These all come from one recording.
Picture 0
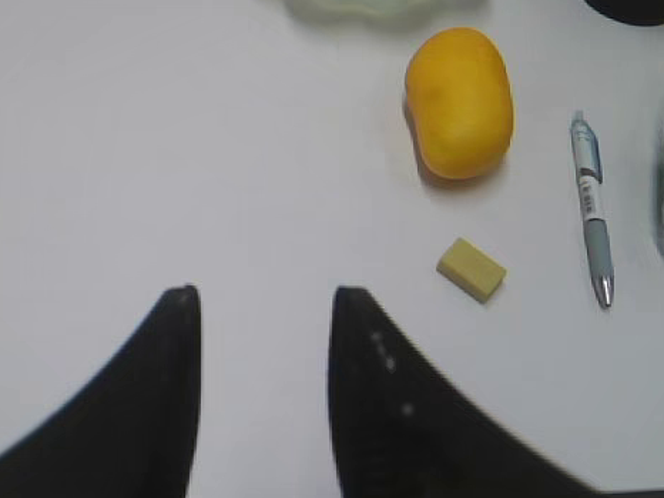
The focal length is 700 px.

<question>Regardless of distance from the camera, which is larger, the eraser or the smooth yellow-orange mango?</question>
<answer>the smooth yellow-orange mango</answer>
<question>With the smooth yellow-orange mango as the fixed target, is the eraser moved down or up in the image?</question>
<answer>up</answer>
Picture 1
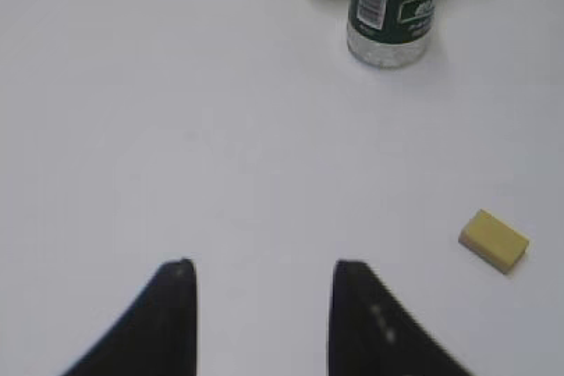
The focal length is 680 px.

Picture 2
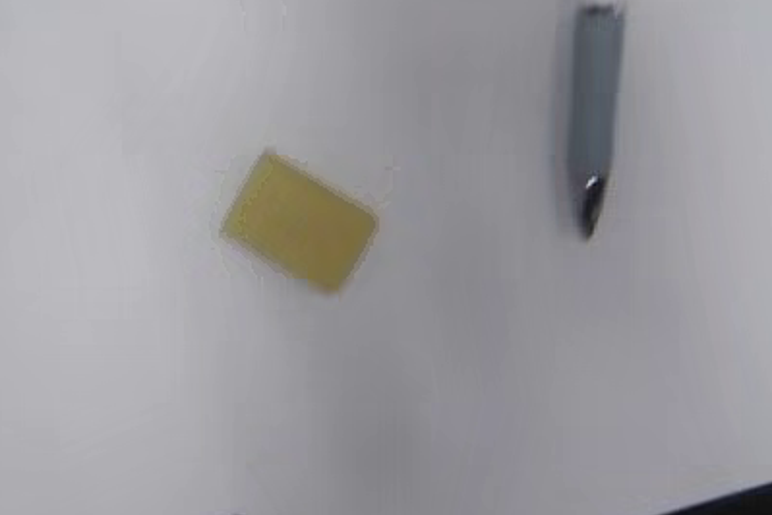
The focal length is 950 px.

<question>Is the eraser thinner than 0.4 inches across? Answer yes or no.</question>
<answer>no</answer>
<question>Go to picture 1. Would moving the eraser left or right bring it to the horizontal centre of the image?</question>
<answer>left</answer>
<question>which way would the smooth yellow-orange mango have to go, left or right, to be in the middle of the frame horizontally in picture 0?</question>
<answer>left</answer>
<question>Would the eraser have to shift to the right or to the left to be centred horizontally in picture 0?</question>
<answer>left</answer>
